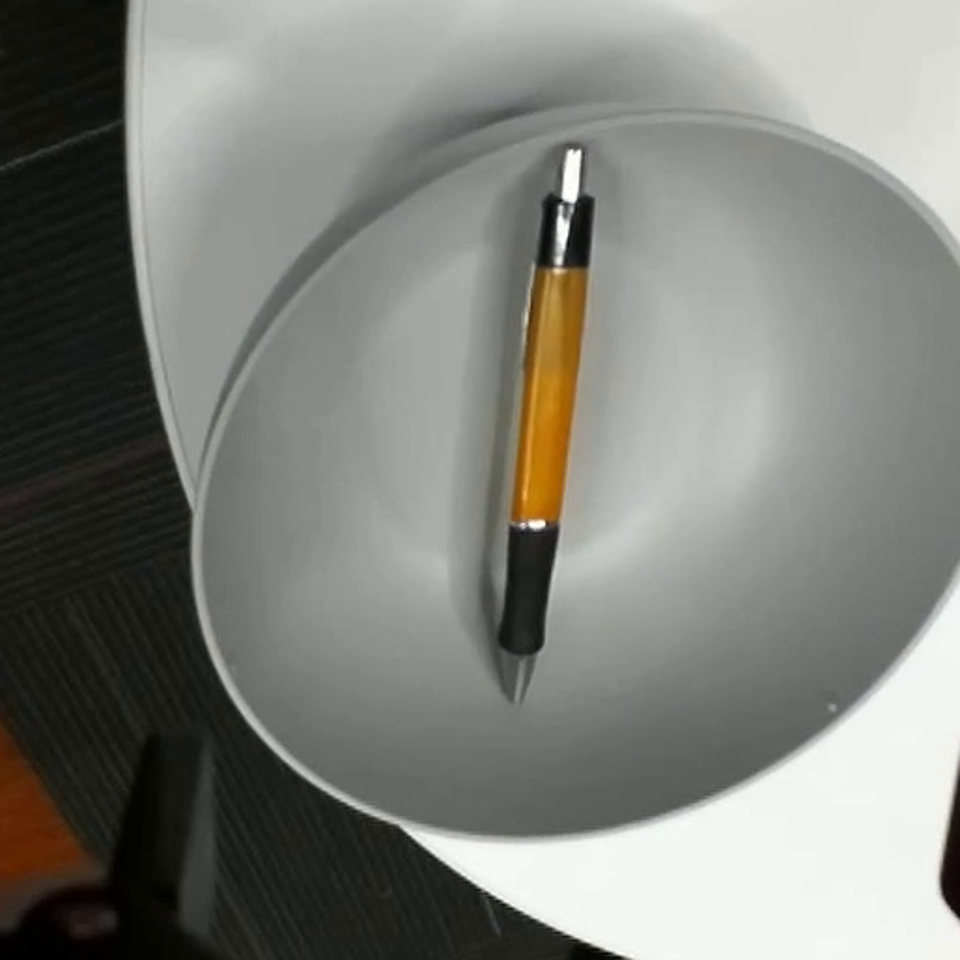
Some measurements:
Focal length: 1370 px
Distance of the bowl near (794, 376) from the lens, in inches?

12.9 inches

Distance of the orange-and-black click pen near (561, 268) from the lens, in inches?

11.8 inches

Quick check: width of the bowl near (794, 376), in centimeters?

17.3 centimeters

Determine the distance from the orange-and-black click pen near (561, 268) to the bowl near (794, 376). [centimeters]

7.0 centimeters

